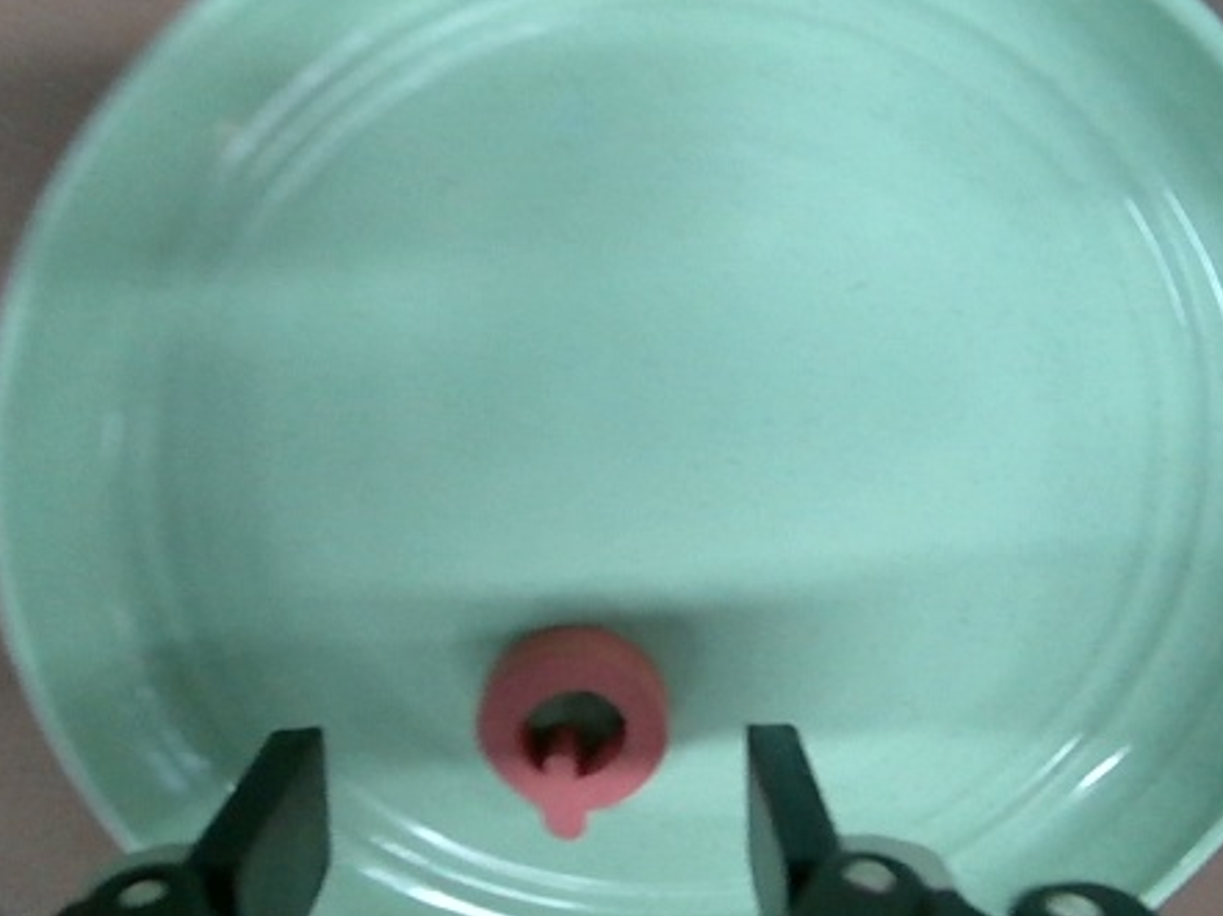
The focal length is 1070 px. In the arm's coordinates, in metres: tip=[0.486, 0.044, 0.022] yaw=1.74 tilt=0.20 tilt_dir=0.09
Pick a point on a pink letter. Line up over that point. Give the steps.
Pink letter: at (576, 726)
Spot straight below the gripper: (539, 715)
Error right in the picture ≈ 0.006 m
Error up in the picture ≈ -0.005 m
Picture right, in the arm's axes = (cos(yaw), sin(yaw)) = (cos(1.74), sin(1.74)) = (-0.168, 0.986)
Picture up, in the arm's axes = (-sin(yaw), cos(yaw)) = (-0.986, -0.168)
Move = error right × picture right + error up × picture up = 0.006 × (-0.168, 0.986) + (-0.005) × (-0.986, -0.168) = (0.004, 0.007) m
New position = tip + move = (0.486, 0.044) + (0.004, 0.007) = (0.490, 0.051) m
Length of the move = √(0.004² + 0.007²) = 0.008 m
Lined up before moving (within 0.02 m)? 0.008 < 0.02, so yes
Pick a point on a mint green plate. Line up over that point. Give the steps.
Mint green plate: at (682, 73)
Spot straight below the gripper: (539, 715)
Error right in the picture ≈ 0.022 m
Error up in the picture ≈ 0.102 m
Picture right, in the arm's axes = (cos(yaw), sin(yaw)) = (cos(1.74), sin(1.74)) = (-0.168, 0.986)
Picture up, in the arm's axes = (-sin(yaw), cos(yaw)) = (-0.986, -0.168)
Move = error right × picture right + error up × picture up = 0.022 × (-0.168, 0.986) + 0.102 × (-0.986, -0.168) = (-0.104, 0.005) m
New position = tip + move = (0.486, 0.044) + (-0.104, 0.005) = (0.382, 0.049) m
Length of the move = √((-0.104)² + 0.005²) = 0.104 m
Lined up before moving (within 0.02 m)? 0.104 ≥ 0.02, so no
